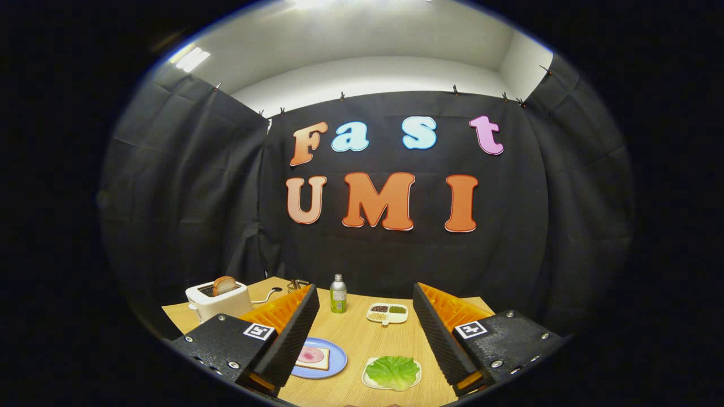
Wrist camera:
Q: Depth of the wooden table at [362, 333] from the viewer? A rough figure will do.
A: around 49cm
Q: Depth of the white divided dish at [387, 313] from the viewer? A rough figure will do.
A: around 62cm
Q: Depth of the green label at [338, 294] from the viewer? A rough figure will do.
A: around 63cm
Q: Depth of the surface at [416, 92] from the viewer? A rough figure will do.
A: around 92cm
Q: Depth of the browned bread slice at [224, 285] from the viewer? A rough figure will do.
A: around 41cm
